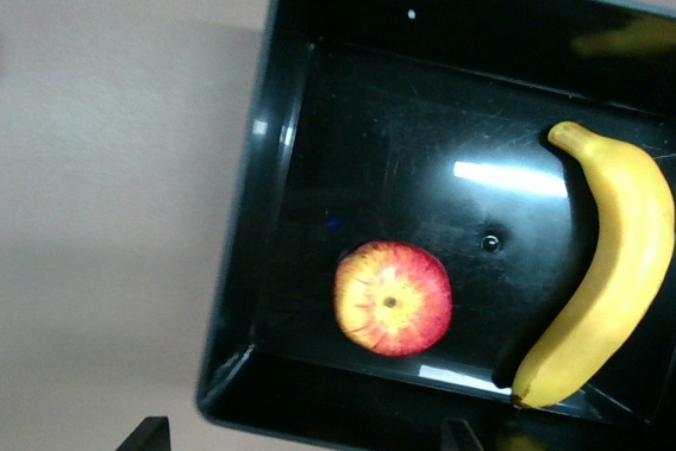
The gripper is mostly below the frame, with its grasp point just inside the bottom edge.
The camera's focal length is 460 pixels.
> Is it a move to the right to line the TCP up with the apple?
Yes.
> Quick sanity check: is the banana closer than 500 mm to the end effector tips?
Yes.
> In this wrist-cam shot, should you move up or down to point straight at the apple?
The gripper should go up.
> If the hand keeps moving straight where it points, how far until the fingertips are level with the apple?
97 mm.
